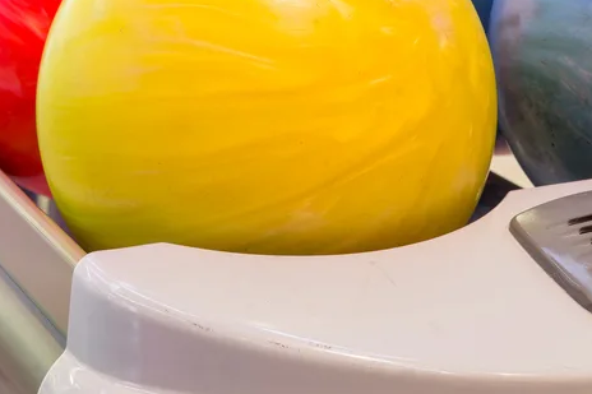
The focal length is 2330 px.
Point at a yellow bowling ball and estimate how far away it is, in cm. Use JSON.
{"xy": [267, 79], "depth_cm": 120.7}
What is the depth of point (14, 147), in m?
1.460
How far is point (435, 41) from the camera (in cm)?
124.9
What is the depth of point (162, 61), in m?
1.222
